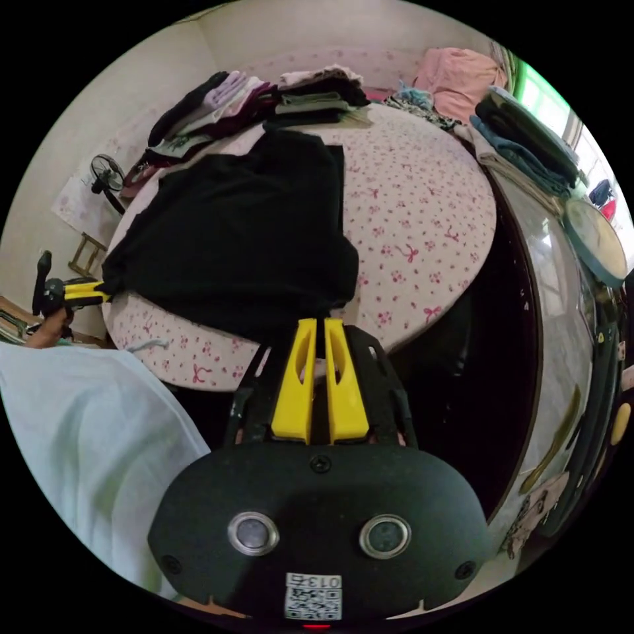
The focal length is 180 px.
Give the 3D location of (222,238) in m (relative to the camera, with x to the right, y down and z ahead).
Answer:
(-0.137, -0.119, 0.229)

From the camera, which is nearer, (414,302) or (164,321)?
(414,302)

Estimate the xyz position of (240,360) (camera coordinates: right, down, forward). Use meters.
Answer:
(-0.090, 0.045, 0.197)

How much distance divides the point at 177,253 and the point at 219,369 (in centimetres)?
20.4

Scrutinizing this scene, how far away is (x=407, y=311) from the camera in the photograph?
19.0 centimetres

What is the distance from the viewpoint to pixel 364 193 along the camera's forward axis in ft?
0.805

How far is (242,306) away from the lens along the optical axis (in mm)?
207

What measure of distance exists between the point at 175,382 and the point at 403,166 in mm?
530

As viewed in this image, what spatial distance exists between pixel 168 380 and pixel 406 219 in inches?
16.01

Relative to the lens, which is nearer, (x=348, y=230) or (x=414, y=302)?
(x=414, y=302)

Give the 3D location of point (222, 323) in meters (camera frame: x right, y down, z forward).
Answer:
(-0.117, 0.002, 0.207)

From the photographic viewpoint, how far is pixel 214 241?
230mm

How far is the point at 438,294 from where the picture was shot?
19.0 cm

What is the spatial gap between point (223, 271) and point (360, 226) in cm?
19.1

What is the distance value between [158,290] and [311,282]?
246 millimetres

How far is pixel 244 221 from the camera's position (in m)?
0.230

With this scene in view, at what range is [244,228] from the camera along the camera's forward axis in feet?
0.747

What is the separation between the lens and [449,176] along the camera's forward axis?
0.248 m

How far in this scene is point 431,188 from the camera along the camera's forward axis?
9.42 inches

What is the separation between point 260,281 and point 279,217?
9.5cm
